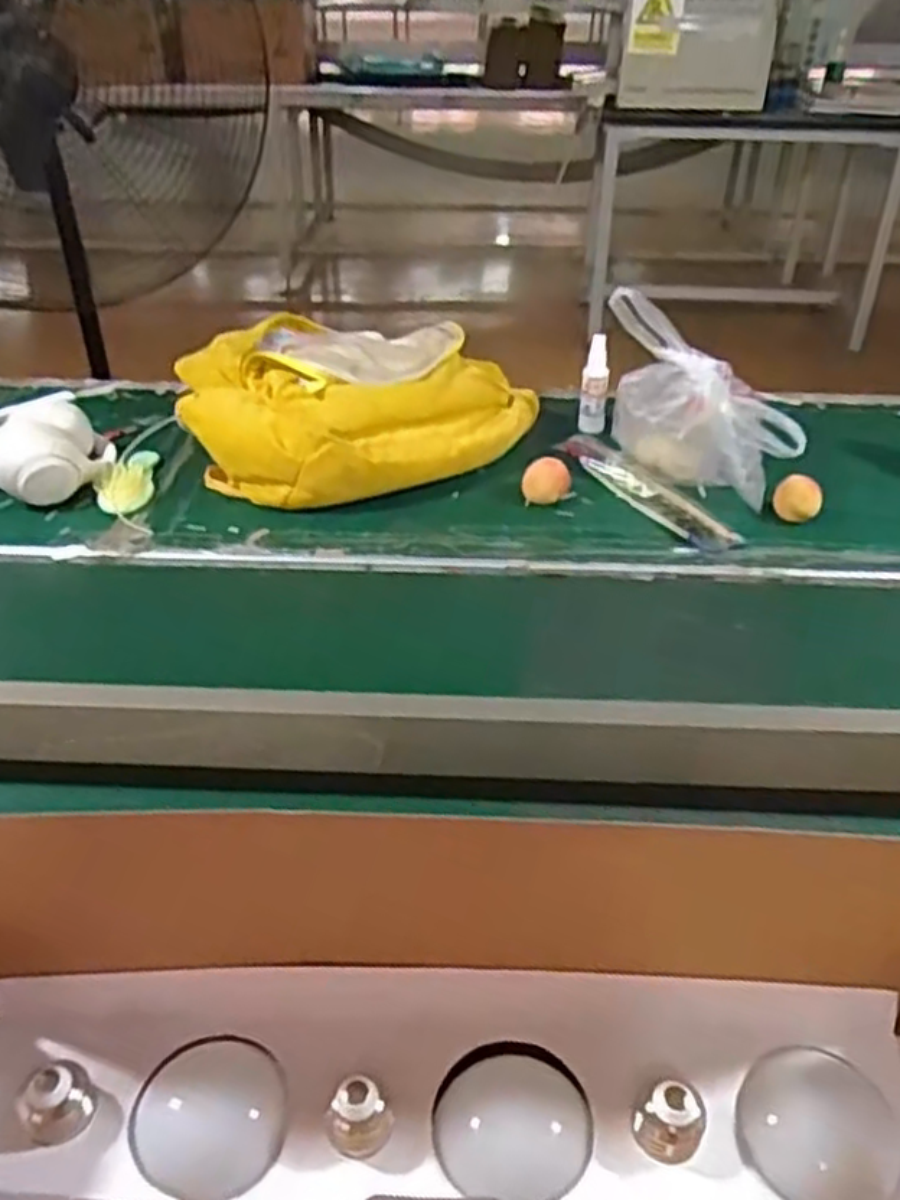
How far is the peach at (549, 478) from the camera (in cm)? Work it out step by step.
Edges: (521, 480), (571, 480)
True size ~ 5.3 cm
Size in pixels = 571 - 521 = 50 px
Focal length ~ 940 px
Depth = focal length * true size / size in pixels = 940 * 5.3 / 50 = 99.6 cm
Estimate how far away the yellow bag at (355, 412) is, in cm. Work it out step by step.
Edges: (175, 412), (538, 412)
True size ~ 42.6 cm
Size in pixels = 538 - 175 = 363 px
Depth = focal length * true size / size in pixels = 940 * 42.6 / 363 = 110.3 cm
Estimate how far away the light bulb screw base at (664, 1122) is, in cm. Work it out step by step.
Edges: (668, 1078), (668, 1164)
True size ~ 3.1 cm
Size in pixels = 1164 - 1078 = 86 px
Depth = focal length * true size / size in pixels = 940 * 3.1 / 86 = 33.9 cm
